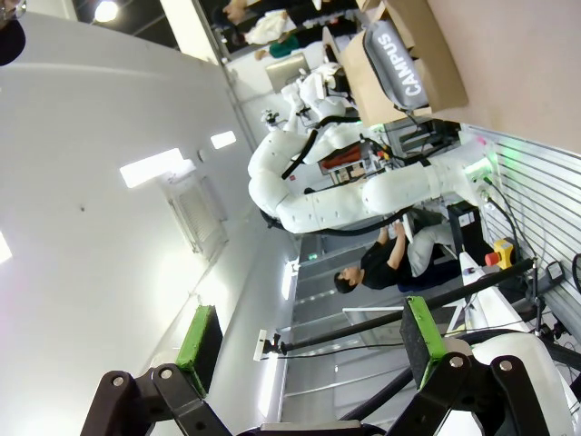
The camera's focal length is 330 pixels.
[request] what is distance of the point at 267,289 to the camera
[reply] 402.3 centimetres.
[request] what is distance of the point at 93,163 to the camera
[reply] 192.6 centimetres.
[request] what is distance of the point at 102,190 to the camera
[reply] 195.5 centimetres.
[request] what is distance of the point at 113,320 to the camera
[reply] 171.0 centimetres.
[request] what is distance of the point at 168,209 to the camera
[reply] 264.7 centimetres.
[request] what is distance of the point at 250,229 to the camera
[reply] 417.0 centimetres.
